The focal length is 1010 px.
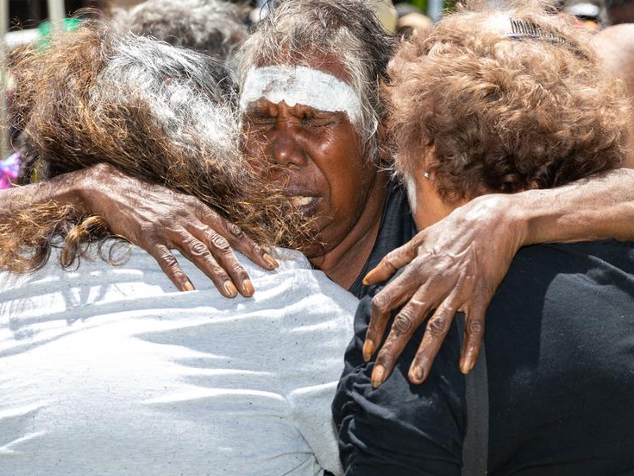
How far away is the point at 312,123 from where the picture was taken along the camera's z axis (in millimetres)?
2202

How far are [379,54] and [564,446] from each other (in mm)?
1162

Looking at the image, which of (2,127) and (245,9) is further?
(245,9)

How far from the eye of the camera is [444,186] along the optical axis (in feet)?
4.99

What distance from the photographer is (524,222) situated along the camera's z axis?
141 cm

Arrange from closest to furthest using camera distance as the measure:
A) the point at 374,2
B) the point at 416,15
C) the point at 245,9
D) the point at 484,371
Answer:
1. the point at 484,371
2. the point at 374,2
3. the point at 245,9
4. the point at 416,15

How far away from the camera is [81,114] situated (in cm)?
168

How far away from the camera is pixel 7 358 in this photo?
1.45 metres

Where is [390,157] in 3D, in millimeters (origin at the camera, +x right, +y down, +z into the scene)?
(159, -173, 2185)

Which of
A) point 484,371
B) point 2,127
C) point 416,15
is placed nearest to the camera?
point 484,371

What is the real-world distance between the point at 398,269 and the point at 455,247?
0.09 meters

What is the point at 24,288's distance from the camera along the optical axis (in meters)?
1.52

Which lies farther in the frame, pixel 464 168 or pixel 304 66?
pixel 304 66

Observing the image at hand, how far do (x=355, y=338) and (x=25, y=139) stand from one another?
2.93 ft

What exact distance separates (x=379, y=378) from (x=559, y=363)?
0.23 meters

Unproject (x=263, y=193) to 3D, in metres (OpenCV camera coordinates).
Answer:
(-0.09, -0.08, 1.71)

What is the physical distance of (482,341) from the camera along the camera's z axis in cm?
129

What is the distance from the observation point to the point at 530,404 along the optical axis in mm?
1267

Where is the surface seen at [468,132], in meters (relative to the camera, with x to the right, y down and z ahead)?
(0.22, -0.15, 1.45)

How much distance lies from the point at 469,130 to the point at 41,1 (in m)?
22.1

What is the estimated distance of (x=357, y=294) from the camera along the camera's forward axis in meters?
2.20

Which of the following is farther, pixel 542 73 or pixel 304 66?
pixel 304 66

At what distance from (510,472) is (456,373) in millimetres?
153
